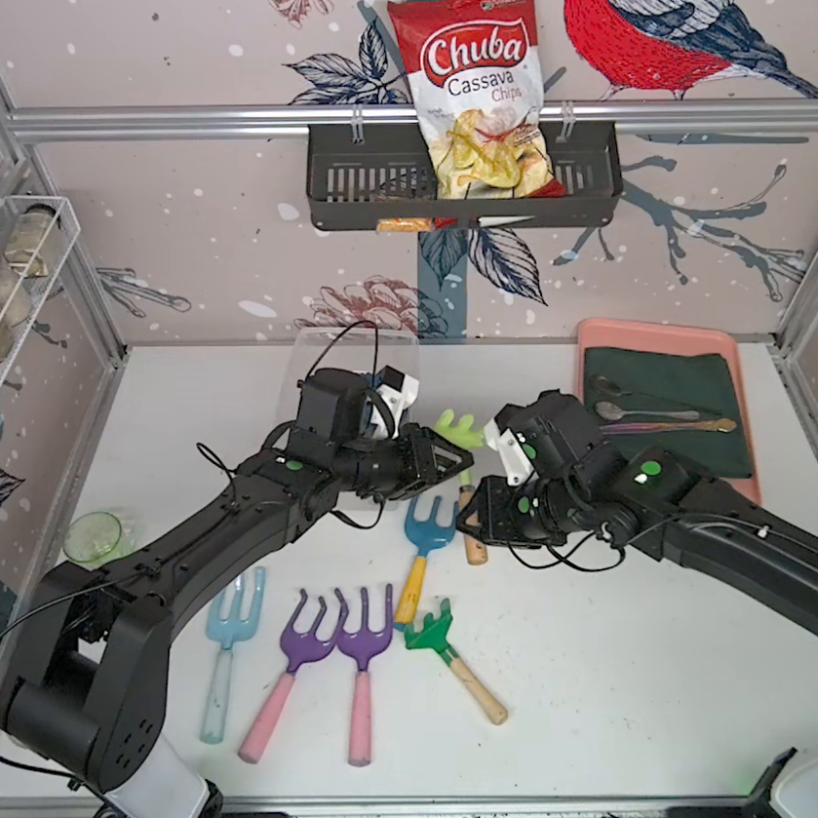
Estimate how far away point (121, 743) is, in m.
0.454
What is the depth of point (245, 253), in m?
1.151
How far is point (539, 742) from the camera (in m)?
0.821
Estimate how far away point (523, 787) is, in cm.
79.1
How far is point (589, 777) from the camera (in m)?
0.800
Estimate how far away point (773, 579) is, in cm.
49.3
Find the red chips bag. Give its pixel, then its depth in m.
(474, 56), 0.829 m
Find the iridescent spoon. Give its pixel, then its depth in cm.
(726, 423), 110.5 cm
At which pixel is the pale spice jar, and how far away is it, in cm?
(28, 247), 85.2 cm
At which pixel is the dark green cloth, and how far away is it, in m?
(681, 409), 1.132 m
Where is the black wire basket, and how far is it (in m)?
(358, 173), 0.964 m
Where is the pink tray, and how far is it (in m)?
(688, 340), 1.213 m
